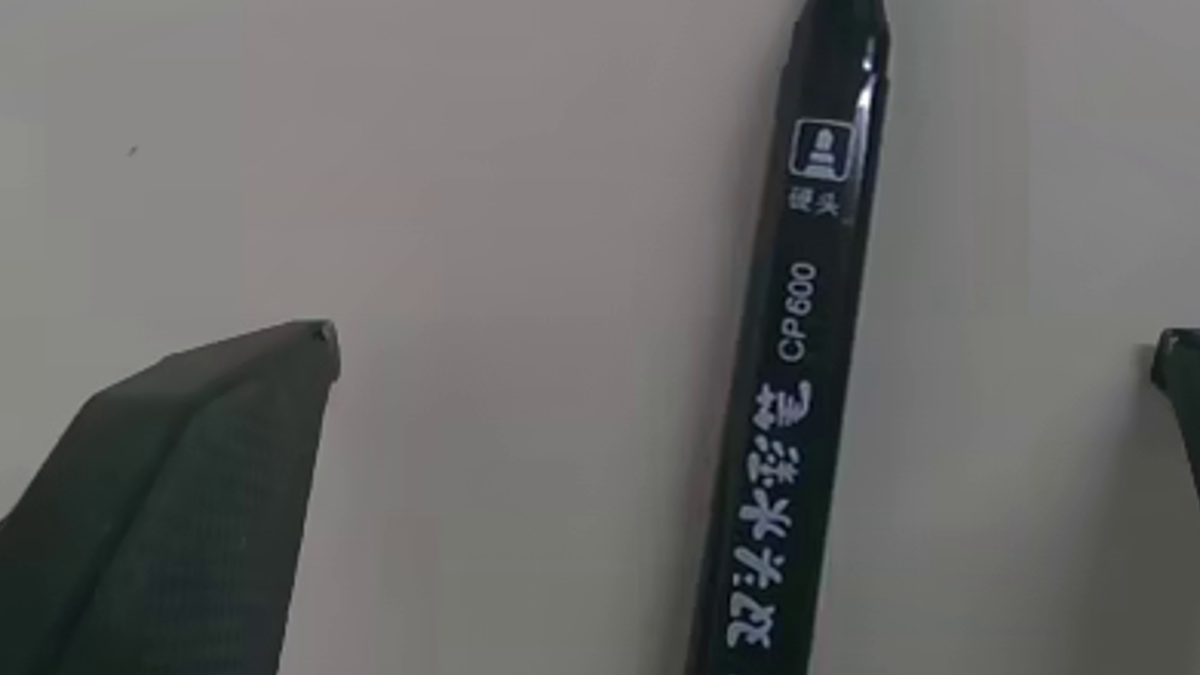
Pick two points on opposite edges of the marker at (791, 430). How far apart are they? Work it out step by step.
Actual size ~ 1.0 cm
Edges: (723, 420), (838, 438)
Size in pixels = sqrt((838 - 723)**2 + (438 - 420)**2) = 116 px
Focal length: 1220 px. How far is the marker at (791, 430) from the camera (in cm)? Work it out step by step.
Distance from the camera = focal length * actual size / size in pixels = 1220 * 1.0 / 116 = 10.5 cm
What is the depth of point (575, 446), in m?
0.116
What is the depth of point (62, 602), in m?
0.061
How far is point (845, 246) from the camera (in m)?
0.106
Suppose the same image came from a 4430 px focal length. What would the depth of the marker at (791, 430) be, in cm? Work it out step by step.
Distance from the camera = focal length * actual size / size in pixels = 4430 * 1.0 / 116 = 38.2 cm
